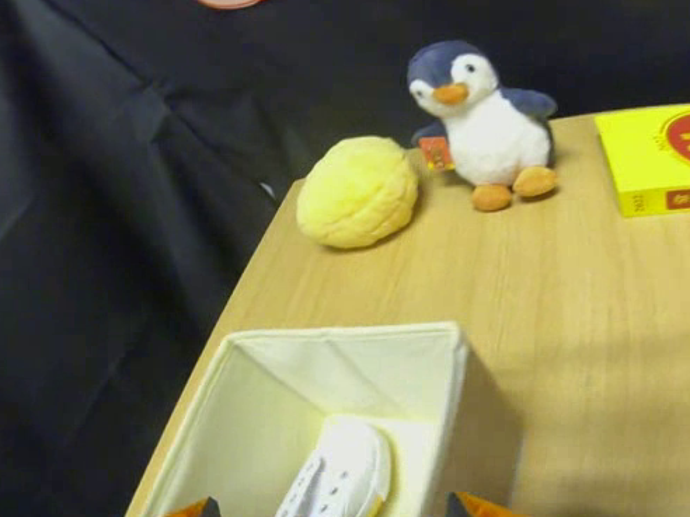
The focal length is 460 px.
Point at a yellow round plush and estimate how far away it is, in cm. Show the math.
Position in the image: (356, 198)
Endpoints: (300, 191), (417, 191)
Span in pixels = 417 - 300 = 117 px
Real span: about 14.3 cm
Depth = focal length * real span / span in pixels = 460 * 14.3 / 117 = 56.2 cm
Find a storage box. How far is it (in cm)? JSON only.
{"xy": [400, 376], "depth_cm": 29.9}
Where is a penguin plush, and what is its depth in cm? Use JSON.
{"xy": [494, 116], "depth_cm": 43.5}
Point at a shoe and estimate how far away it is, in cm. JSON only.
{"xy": [356, 478], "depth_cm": 33.6}
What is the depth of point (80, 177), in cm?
84.8
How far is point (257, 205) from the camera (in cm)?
105.8
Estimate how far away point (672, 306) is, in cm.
31.5
